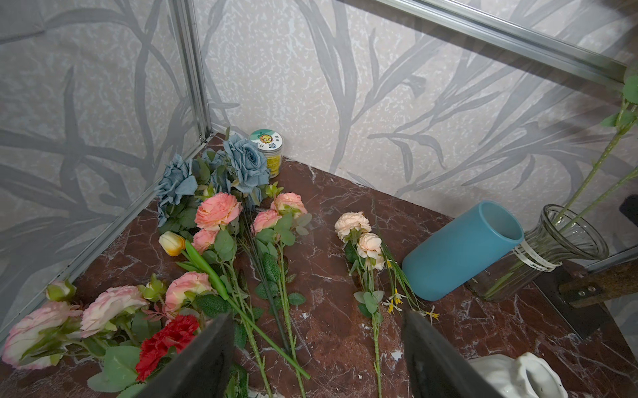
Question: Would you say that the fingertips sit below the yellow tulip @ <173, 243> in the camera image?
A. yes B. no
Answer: A. yes

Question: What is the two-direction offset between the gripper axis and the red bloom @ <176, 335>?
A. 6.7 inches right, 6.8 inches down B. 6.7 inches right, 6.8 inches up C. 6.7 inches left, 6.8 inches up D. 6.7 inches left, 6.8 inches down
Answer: D. 6.7 inches left, 6.8 inches down

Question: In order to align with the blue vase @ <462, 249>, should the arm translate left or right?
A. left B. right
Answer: B. right

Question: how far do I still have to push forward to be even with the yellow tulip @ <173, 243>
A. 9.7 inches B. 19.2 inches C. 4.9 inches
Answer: A. 9.7 inches

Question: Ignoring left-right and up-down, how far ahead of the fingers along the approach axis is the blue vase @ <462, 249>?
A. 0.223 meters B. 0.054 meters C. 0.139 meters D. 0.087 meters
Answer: A. 0.223 meters

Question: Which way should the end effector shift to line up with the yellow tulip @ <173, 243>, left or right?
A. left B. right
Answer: A. left

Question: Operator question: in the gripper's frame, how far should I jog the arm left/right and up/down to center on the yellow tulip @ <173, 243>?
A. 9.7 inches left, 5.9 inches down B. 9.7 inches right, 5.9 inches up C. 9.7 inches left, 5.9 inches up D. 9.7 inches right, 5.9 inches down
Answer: A. 9.7 inches left, 5.9 inches down

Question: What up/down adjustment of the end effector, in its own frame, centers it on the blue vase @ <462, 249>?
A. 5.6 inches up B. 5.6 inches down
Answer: B. 5.6 inches down

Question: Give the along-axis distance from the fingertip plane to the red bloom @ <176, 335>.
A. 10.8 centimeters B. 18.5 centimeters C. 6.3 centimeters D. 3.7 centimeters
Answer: A. 10.8 centimeters

